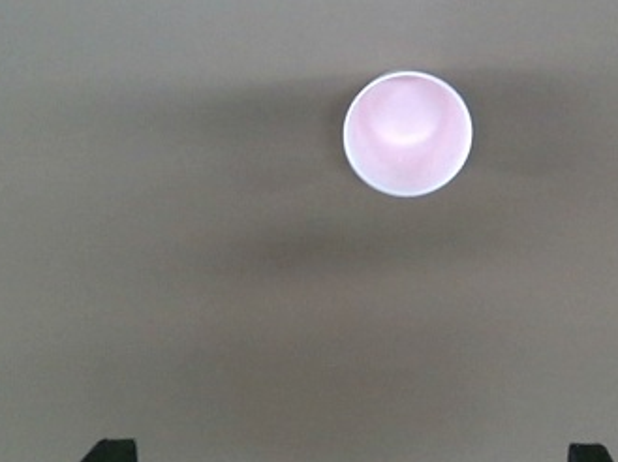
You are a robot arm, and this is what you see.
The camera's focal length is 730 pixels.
(1) What's the distance from my viewpoint to the point at [247, 34]? Report lengths in cm.
Solution: 49.3 centimeters
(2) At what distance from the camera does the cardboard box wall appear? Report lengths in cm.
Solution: I don't see the cardboard box wall anywhere in the frame.
(3) Is there a pink cup in this image? Reply YES or NO.
Solution: YES
(4) The point at [442, 126] closer than 24 centimeters to the lens? Reply YES or NO.
Solution: NO
